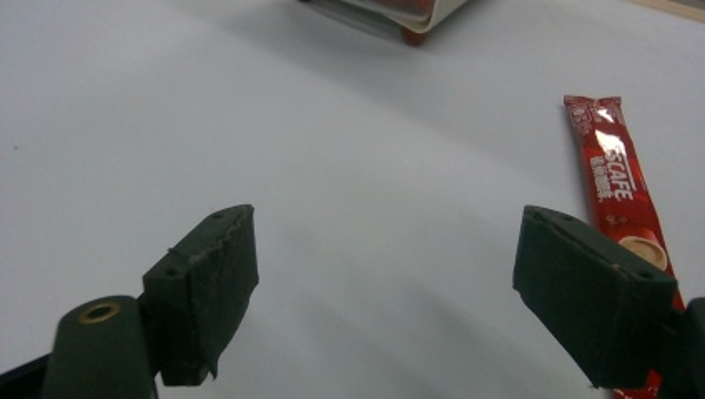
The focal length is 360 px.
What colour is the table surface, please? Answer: White or pale grey
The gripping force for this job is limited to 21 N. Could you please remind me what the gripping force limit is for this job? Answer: 21 N
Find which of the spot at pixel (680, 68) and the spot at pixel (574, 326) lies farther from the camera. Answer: the spot at pixel (680, 68)
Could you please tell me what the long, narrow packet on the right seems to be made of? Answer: Thin, shiny plastic or foil film
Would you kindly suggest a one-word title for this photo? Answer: Gripper
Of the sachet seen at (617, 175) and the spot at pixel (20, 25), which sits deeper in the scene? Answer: the spot at pixel (20, 25)
